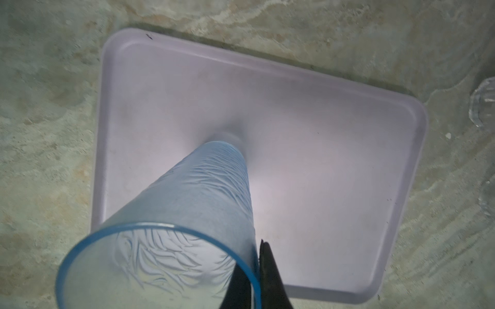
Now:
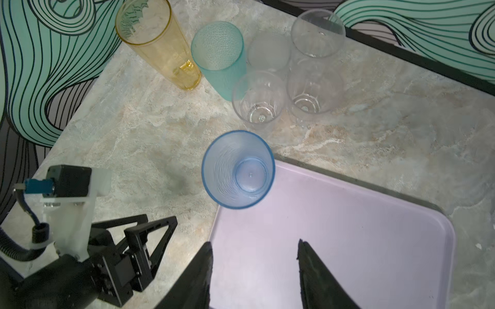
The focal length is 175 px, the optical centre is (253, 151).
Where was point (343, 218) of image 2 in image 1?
[292, 124]
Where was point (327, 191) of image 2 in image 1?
[270, 87]
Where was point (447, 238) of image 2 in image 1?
[418, 131]
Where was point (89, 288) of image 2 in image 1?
moved
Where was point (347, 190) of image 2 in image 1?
[298, 83]
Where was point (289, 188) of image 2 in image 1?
[212, 89]
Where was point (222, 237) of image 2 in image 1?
[119, 178]
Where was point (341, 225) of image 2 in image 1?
[290, 134]
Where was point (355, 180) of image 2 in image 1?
[310, 66]
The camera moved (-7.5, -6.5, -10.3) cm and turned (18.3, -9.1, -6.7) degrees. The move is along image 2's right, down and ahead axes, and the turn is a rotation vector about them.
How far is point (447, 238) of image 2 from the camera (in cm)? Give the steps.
Match in image 1: (418, 131)
Lens distortion: small, but non-square pixels can throw off triangulation
Depth by eye ≈ 28.7 cm
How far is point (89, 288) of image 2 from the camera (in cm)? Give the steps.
Match in image 1: it moved, so can't triangulate
Depth by eye ≈ 17.5 cm
